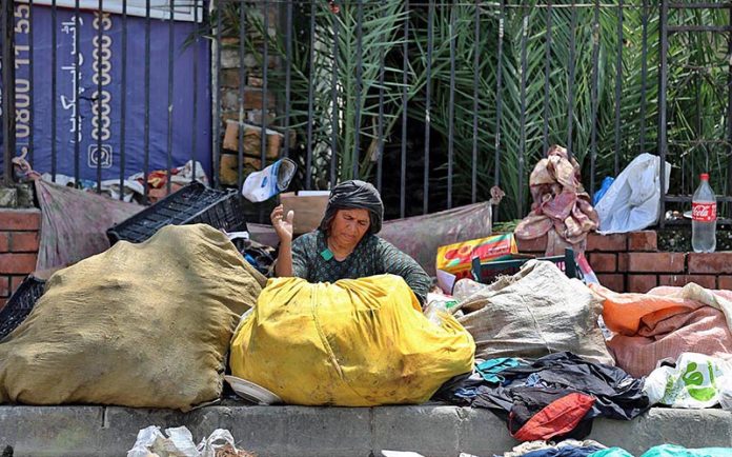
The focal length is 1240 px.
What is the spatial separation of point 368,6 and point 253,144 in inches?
42.9

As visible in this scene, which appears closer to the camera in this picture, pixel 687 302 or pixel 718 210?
pixel 687 302

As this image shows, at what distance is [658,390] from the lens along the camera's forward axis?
5691 millimetres

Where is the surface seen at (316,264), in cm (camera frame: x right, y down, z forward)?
(-26, 19, 653)

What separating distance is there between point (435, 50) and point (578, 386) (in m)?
3.00

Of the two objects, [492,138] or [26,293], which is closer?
[26,293]

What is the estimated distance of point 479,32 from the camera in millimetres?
7570

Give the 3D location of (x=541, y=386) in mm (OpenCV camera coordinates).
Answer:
(794, 718, 5645)

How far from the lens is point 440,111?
7.97 m

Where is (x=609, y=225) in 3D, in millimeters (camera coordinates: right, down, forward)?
(1423, -15, 7273)

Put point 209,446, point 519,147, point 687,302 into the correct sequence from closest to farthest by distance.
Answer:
point 209,446 → point 687,302 → point 519,147

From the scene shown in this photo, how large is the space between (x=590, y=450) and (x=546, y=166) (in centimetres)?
231

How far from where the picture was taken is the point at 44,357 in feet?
17.8

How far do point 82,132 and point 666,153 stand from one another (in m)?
3.72

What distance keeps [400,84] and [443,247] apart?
3.22ft

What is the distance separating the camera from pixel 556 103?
764 centimetres

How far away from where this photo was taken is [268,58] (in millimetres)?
7848

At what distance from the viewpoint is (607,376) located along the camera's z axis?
5.81 meters

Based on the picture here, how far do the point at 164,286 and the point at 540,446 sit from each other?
1.87 meters

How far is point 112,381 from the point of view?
5453mm

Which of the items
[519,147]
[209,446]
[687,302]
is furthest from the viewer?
[519,147]

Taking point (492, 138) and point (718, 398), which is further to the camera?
point (492, 138)

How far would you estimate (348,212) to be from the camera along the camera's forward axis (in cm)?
643
